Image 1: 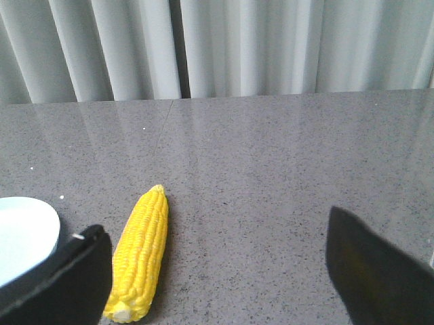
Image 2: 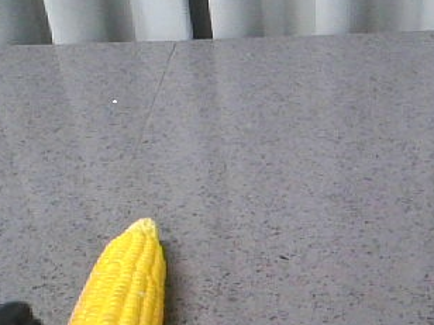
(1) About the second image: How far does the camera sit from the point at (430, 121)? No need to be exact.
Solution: ~56 centimeters
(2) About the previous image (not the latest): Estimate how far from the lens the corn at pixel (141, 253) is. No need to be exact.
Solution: ~32 centimeters
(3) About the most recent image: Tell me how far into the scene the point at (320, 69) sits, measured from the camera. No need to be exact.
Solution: ~67 centimeters
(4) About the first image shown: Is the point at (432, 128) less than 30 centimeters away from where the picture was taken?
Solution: no
